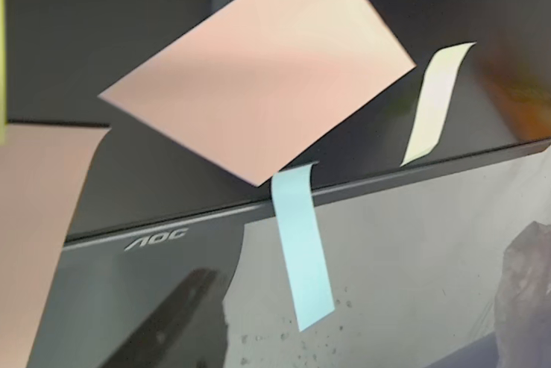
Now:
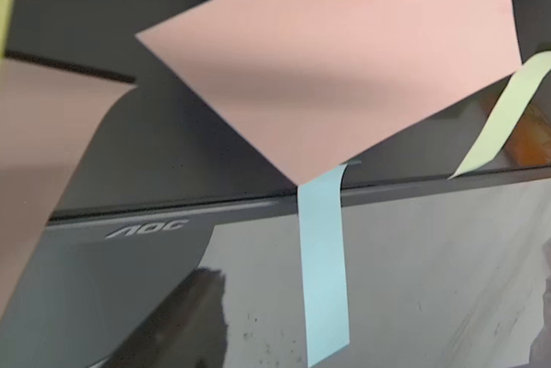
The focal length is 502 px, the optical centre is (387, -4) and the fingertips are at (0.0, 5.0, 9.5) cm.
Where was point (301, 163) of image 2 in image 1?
[250, 165]
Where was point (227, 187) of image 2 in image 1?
[216, 198]
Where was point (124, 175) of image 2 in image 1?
[127, 197]
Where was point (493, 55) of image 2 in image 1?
[380, 64]
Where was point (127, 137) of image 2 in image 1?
[121, 167]
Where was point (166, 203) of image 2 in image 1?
[168, 216]
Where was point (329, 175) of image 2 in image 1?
[289, 179]
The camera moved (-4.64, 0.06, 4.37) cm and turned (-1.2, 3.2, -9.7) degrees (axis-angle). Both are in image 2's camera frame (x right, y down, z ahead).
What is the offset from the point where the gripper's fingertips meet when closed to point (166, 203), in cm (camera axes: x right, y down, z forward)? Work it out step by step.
In image 1: (168, 216)
Lens distortion: small
With the camera's turn undone = (168, 216) rotated by (1.2, -3.2, 9.7) degrees = (102, 167)
Disparity in x = 102 - 166 = -64 px
Pixels from centre = 102 - 387 = -285 px
Depth = (focal length * move right - pixels from centre * move ahead) / disparity = (502 * (-4.64) - (-285) * 4.37) / (-64) = (-2329.28 - (-1245.45)) / (-64) = -1083.83 / (-64) = 16.9 cm
Right of the camera ~ -7.5 cm
Down from the camera ~ 6.5 cm
Offset = (right, down, depth) - fingertips = (-7.5, 6.5, 16.9) - (0.0, 5.0, 9.5) = (-7.5, 1.5, 7.4) cm
Between the fingers? no
